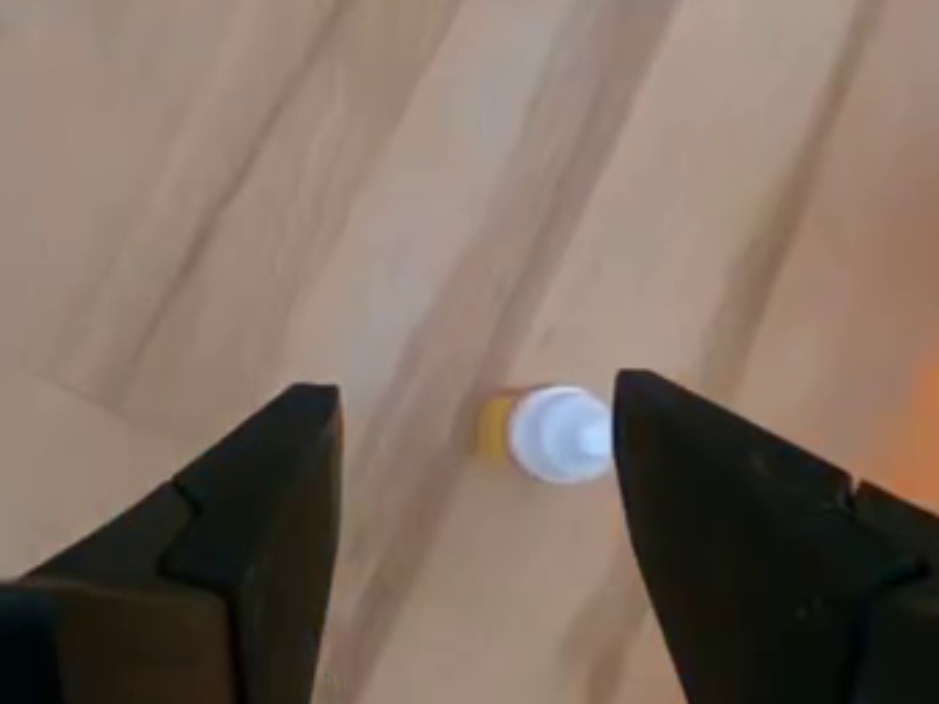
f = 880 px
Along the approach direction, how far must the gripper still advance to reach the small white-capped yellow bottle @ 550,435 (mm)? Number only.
32

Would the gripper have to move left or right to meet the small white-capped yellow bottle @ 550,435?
right

